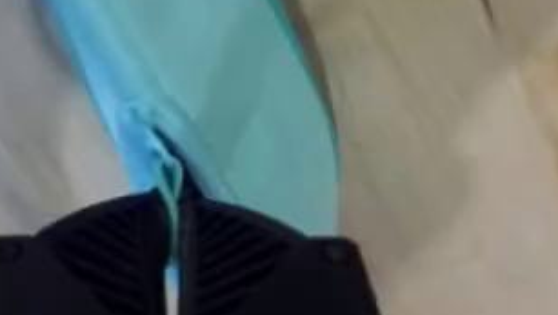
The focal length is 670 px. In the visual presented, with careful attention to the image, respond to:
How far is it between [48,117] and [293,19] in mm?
126

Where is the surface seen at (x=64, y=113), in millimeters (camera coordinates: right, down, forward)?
(-103, -21, 310)

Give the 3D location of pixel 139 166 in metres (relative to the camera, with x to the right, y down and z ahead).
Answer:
(-0.045, 0.003, 0.210)

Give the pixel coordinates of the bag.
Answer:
(177,51)

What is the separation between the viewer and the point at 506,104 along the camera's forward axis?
30.7cm

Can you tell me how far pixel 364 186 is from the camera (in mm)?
327

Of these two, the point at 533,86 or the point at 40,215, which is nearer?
the point at 533,86

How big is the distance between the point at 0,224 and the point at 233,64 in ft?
0.62

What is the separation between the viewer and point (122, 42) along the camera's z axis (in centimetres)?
21.1

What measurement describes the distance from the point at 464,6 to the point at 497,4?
0.041 ft

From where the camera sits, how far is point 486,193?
12.92 inches

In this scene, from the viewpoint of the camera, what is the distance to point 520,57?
297 millimetres

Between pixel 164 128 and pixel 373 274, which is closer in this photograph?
pixel 164 128

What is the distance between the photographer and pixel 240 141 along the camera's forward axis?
0.23m

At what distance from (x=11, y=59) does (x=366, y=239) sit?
19.3 cm

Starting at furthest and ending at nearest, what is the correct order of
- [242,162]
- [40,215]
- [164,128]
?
[40,215]
[242,162]
[164,128]

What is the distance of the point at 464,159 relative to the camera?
320 mm

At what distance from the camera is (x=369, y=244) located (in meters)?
0.34
